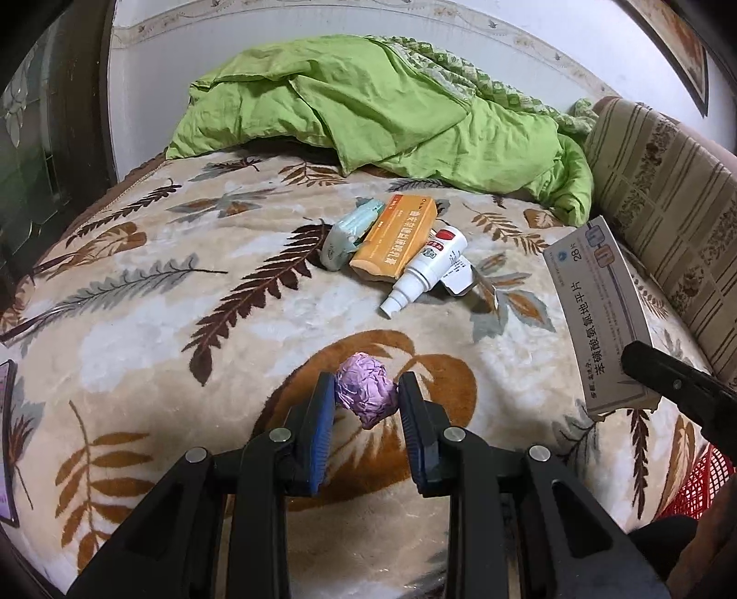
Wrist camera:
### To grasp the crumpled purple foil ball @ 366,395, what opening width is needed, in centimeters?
I'd say 2.3 cm.

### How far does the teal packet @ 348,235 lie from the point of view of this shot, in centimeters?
It's 23.4 cm away.

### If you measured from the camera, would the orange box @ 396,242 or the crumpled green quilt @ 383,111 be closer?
It's the orange box.

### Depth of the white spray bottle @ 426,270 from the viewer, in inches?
8.9 in.

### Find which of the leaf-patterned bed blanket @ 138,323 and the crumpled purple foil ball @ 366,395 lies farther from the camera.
The leaf-patterned bed blanket is deeper.

